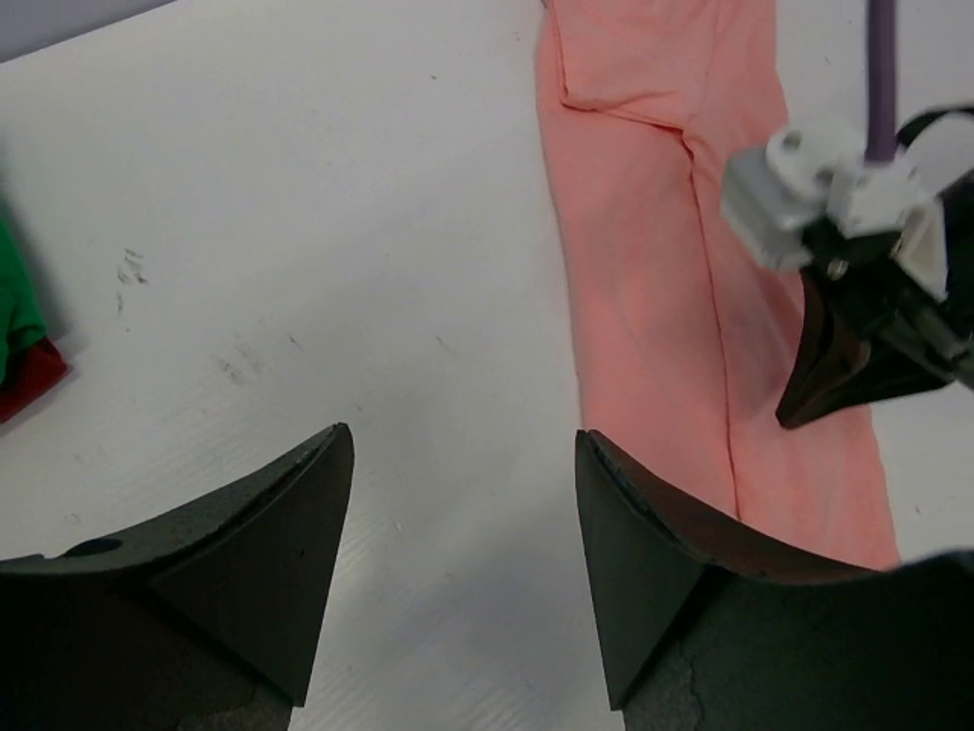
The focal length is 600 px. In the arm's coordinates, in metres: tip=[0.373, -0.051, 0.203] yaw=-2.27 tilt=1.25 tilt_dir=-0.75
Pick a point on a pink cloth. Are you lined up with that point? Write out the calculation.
Pink cloth: pixel (655, 87)
Going straight down, the gripper lands at: (423, 525)
Error right in the image ≈ 0.160 m
Error up in the image ≈ 0.328 m
Image right, in the arm's axes = (cos(yaw), sin(yaw)) = (cos(-2.27), sin(-2.27)) = (-0.644, -0.765)
Image up, in the arm's axes = (-sin(yaw), cos(yaw)) = (0.765, -0.644)
Move = error right * image right + error up * image up = 0.160 * (-0.644, -0.765) + 0.328 * (0.765, -0.644) = (0.148, -0.334) m
New position = tip + move = (0.373, -0.051) + (0.148, -0.334) = (0.521, -0.385) m
Length of the move = sqrt(0.148^2 + (-0.334)^2) = 0.365 m
Lined up (within 0.02 m)? 0.365 >= 0.02, so no
